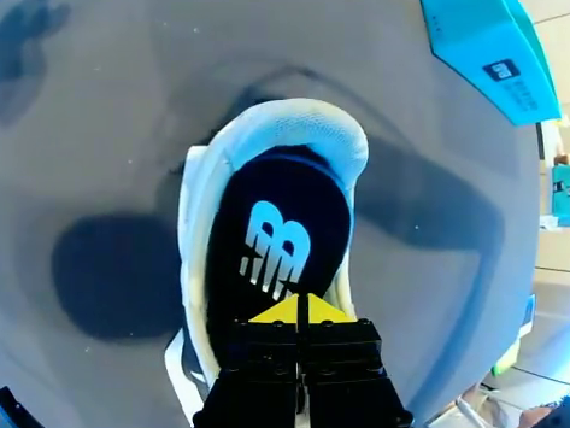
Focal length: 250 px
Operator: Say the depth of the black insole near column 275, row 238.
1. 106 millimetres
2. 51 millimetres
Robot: 1
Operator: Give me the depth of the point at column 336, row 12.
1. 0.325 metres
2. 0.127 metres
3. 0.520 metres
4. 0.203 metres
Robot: 4
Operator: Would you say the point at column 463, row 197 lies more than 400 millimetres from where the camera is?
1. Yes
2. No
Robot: 2
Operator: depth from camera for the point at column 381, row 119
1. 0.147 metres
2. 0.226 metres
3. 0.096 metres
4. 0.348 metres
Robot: 2
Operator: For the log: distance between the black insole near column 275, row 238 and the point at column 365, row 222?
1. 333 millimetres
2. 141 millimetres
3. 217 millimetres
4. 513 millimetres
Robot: 2
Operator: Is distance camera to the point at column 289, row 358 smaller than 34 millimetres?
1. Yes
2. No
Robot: 2
